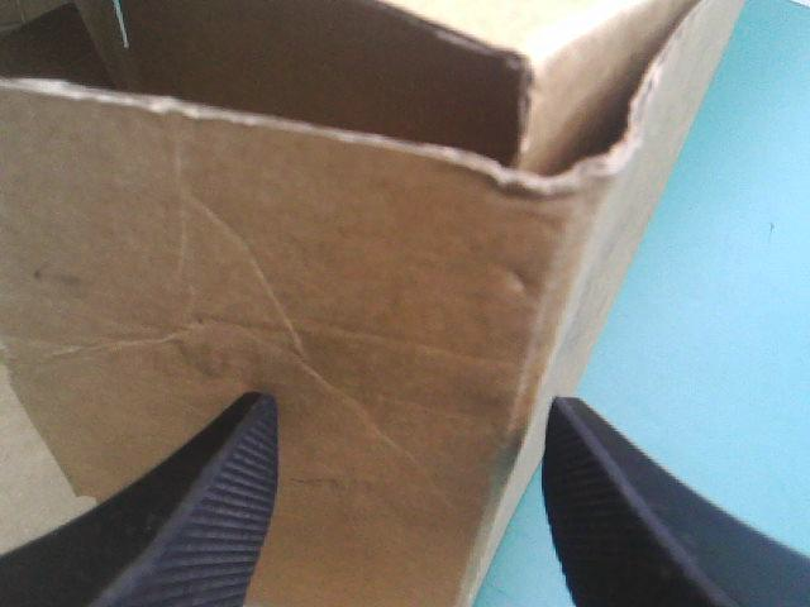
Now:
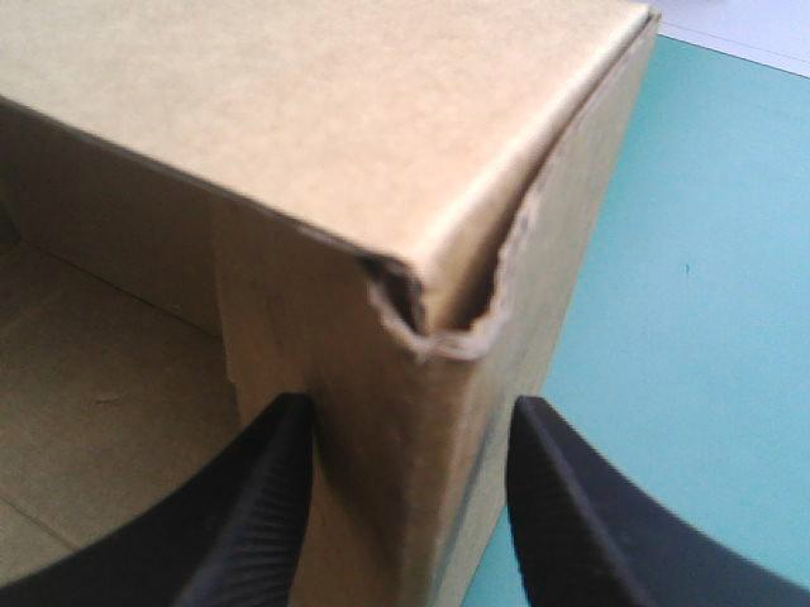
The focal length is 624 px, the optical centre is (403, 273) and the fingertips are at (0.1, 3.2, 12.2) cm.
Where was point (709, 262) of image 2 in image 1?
[796, 222]
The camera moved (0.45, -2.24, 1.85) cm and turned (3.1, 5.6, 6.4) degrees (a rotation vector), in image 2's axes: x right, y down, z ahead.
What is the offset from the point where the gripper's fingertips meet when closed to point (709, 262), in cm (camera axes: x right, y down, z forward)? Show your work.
In image 1: (796, 222)
Lens distortion: small
With the camera's turn undone = (796, 222) rotated by (-3.1, -5.6, -6.4) degrees = (708, 220)
Shift in y = 220 - 262 = -42 px
Pixels from centre = 220 - 273 = -53 px
Depth = (focal length · move down - pixels from centre · move ahead) / shift = (624 · (-2.24) - (-53) · 1.85) / (-42) = (-1397.76 - (-98.05)) / (-42) = -1299.71 / (-42) = 30.9 cm
Right of the camera ≈ 15.0 cm
Down from the camera ≈ -0.6 cm
From the fingertips = (right, down, depth) - fingertips = (15.0, -0.6, 30.9) - (0.1, 3.2, 12.2) = (14.9, -3.8, 18.7) cm
If I closed now, would that point be between the fingertips? no
